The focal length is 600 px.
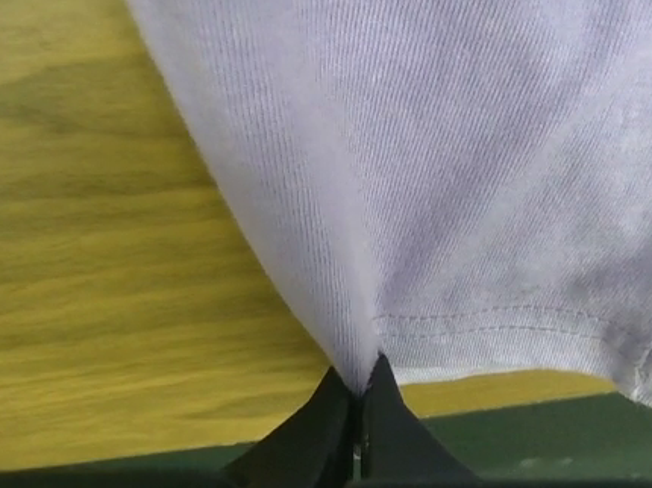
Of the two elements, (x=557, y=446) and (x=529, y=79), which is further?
(x=557, y=446)

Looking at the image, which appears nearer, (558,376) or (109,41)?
(109,41)

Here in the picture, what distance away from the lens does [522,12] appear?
0.093 metres

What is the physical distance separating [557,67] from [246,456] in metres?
0.080

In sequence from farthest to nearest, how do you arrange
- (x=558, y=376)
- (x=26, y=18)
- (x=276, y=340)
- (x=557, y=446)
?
1. (x=557, y=446)
2. (x=558, y=376)
3. (x=276, y=340)
4. (x=26, y=18)

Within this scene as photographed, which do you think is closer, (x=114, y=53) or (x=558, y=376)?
(x=114, y=53)

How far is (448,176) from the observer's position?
113mm

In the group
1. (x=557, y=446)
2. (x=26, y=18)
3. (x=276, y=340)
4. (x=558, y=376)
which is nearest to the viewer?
(x=26, y=18)

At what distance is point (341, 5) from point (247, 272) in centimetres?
5.8

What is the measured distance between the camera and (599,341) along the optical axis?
14.4 centimetres

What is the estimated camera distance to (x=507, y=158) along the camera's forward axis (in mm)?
110

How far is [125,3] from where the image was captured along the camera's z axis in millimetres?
89

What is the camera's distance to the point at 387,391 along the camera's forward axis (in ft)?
0.378

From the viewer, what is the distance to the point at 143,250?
0.121 m

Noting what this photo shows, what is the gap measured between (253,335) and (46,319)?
0.146 ft

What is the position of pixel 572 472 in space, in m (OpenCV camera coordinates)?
(0.099, 0.092, 0.223)

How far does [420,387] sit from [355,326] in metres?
0.046

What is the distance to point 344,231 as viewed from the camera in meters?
0.118

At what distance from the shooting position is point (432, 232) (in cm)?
12.2

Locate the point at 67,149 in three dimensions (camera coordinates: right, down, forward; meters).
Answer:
(-0.042, -0.015, 0.104)

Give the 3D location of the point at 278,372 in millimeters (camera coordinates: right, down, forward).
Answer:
(-12, 33, 154)

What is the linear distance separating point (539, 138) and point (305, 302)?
0.057m

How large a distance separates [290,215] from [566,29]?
0.185 feet
